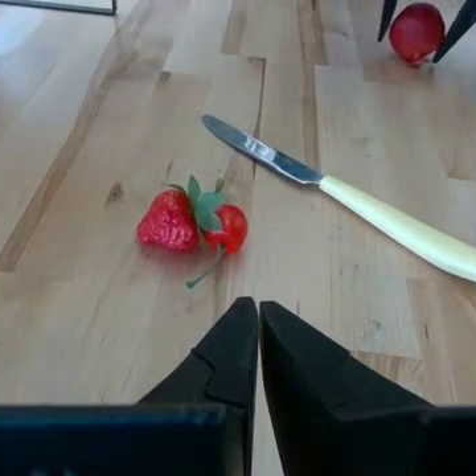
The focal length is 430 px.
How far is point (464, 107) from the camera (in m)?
0.355
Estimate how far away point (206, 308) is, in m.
0.212
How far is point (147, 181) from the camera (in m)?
0.271
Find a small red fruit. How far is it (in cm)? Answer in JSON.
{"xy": [417, 32], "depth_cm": 37.9}
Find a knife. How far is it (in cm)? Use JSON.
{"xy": [455, 257], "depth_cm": 23.0}
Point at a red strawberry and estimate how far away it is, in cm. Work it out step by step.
Pixel: (167, 229)
Endpoints: (167, 189), (167, 247)
Span in the image = 247 - 189 = 58 px
True span ≈ 3.0 cm
Distance = focal length × true span / span in the image = 430 × 3.0 / 58 = 22.2 cm
